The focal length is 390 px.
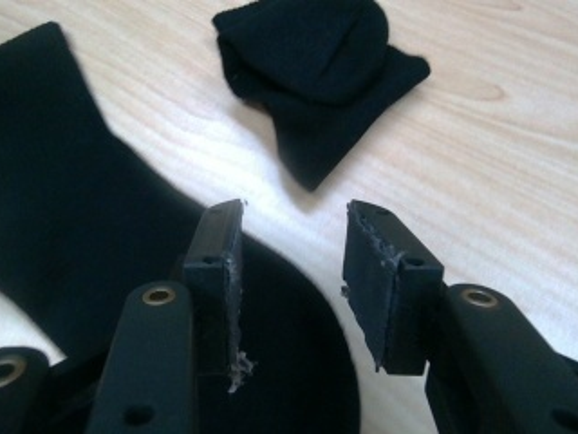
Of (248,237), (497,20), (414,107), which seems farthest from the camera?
(497,20)

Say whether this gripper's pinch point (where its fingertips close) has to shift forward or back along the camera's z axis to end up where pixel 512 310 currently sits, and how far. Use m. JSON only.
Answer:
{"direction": "back", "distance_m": 0.044}

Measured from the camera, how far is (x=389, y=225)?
91mm

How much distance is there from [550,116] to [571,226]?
57 mm

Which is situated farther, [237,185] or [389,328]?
[237,185]

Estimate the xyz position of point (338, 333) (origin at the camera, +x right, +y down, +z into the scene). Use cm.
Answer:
(1.8, 4.4, 14.9)

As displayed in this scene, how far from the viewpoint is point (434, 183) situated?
0.179m

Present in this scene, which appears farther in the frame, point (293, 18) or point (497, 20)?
point (497, 20)

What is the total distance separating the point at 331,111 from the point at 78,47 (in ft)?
0.510

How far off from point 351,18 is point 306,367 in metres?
0.162

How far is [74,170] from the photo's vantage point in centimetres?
17.7

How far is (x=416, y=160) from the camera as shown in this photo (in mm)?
184

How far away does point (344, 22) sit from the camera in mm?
193

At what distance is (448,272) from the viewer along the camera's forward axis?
0.529 ft

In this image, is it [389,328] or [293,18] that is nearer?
[389,328]

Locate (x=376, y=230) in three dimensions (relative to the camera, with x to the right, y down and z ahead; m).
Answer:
(0.019, 0.003, 0.088)

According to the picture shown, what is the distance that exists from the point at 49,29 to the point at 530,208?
269mm

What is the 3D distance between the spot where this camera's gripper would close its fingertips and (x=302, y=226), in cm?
5.7

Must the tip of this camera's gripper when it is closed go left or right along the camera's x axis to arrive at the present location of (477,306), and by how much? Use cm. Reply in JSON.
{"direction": "right", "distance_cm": 3.3}

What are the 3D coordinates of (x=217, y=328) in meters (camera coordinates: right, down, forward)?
(-0.014, 0.021, 0.075)

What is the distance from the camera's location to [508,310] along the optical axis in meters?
0.069

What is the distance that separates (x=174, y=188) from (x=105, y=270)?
1.82 inches

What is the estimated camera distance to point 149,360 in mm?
53

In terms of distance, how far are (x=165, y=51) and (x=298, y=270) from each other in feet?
0.481

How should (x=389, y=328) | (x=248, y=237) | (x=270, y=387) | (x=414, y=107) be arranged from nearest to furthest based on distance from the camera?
(x=389, y=328) → (x=270, y=387) → (x=248, y=237) → (x=414, y=107)

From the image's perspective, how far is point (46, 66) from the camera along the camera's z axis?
0.207 meters

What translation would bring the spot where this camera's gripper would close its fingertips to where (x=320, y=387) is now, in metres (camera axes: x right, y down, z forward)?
(0.012, 0.054, 0.027)
